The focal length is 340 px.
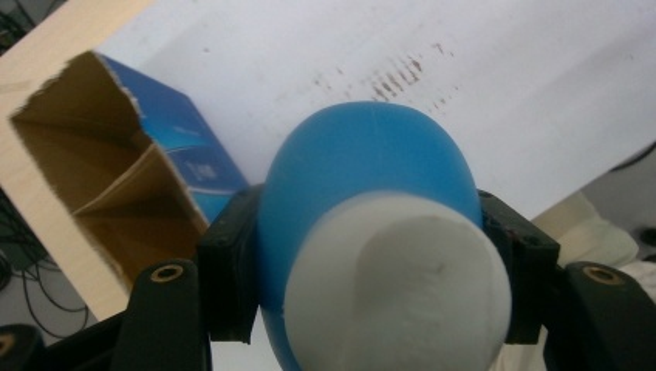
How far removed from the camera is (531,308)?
7.4cm

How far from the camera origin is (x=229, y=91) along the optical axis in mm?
429

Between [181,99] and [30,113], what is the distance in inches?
5.65

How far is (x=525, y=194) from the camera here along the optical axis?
0.409 meters

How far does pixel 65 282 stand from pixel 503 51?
61.83 inches

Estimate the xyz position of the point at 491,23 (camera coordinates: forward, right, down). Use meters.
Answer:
(0.403, 0.197, -0.196)

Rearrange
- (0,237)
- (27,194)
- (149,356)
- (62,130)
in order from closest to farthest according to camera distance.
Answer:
1. (149,356)
2. (62,130)
3. (27,194)
4. (0,237)

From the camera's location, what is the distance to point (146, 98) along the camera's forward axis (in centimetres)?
30.9

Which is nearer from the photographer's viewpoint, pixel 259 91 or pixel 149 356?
pixel 149 356

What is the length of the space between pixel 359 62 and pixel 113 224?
32.3 cm

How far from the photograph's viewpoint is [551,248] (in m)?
0.070

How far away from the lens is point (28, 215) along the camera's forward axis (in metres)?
0.486

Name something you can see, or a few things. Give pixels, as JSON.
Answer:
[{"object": "bottle", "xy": [364, 161]}]

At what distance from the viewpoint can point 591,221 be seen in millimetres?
500

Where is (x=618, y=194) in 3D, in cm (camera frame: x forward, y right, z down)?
(97.5, 84.8, 2.4)

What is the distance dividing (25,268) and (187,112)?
134.8 cm

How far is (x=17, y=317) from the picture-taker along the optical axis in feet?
4.236

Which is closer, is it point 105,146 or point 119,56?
point 105,146
